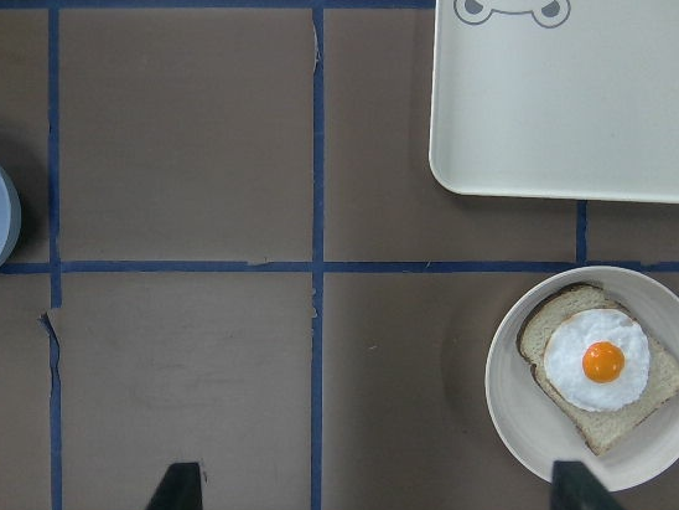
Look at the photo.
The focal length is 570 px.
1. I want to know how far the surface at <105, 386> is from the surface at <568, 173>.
0.468 metres
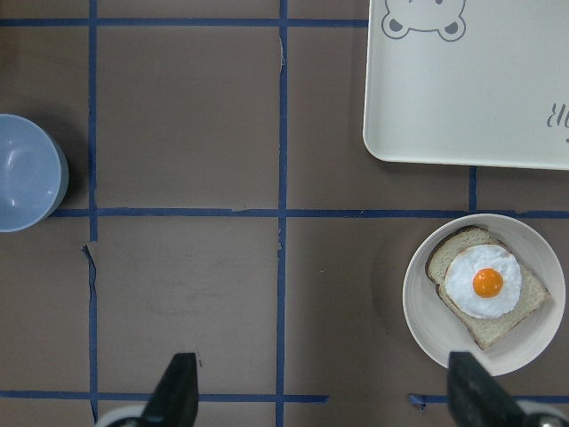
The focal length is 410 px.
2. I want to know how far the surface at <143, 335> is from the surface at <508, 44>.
0.594 metres
